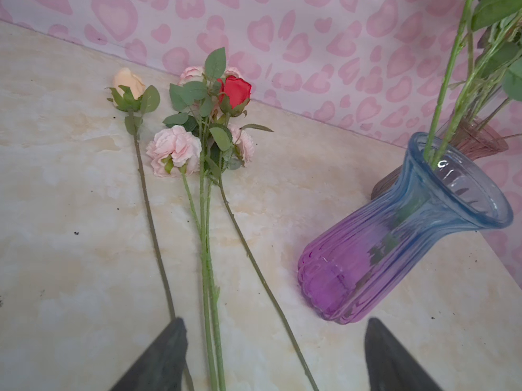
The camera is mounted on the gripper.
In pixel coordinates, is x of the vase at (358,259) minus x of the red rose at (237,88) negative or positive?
Positive
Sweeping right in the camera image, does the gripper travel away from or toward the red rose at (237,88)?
Away from
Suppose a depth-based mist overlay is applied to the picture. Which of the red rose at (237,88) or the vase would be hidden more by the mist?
The red rose
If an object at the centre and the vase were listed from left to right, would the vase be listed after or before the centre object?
After
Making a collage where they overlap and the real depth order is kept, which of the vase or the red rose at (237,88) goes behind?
The red rose
